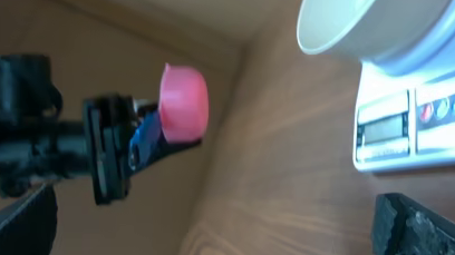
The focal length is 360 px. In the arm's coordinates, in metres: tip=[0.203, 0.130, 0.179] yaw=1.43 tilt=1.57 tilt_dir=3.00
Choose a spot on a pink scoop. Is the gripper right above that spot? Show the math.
Pink scoop: at (183, 109)
Where the gripper would land: below the image
Offset right in the image ≈ -0.092 m
Offset up in the image ≈ 0.205 m
Image right, in the arm's axes = (cos(yaw), sin(yaw)) = (cos(1.43), sin(1.43)) = (0.140, 0.990)
Image up, in the arm's axes = (-sin(yaw), cos(yaw)) = (-0.990, 0.140)
Move = offset right · image right + offset up · image up = -0.092 · (0.140, 0.990) + 0.205 · (-0.990, 0.140) = (-0.216, -0.062) m
New position = tip + move = (0.203, 0.130) + (-0.216, -0.062) = (-0.013, 0.068) m
Length of the move = √((-0.216)² + (-0.062)²) = 0.225 m
Lined up (within 0.02 m)? 0.225 ≥ 0.02, so no
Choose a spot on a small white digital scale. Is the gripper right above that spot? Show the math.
Small white digital scale: at (438, 105)
Where the gripper would land: below the image
Offset right in the image ≈ 0.014 m
Offset up in the image ≈ 0.164 m
Image right, in the arm's axes = (cos(yaw), sin(yaw)) = (cos(1.43), sin(1.43)) = (0.140, 0.990)
Image up, in the arm's axes = (-sin(yaw), cos(yaw)) = (-0.990, 0.140)
Move = offset right · image right + offset up · image up = 0.014 · (0.140, 0.990) + 0.164 · (-0.990, 0.140) = (-0.160, 0.037) m
New position = tip + move = (0.203, 0.130) + (-0.160, 0.037) = (0.043, 0.167) m
Length of the move = √((-0.160)² + 0.037²) = 0.164 m
Lined up (within 0.02 m)? 0.164 ≥ 0.02, so no
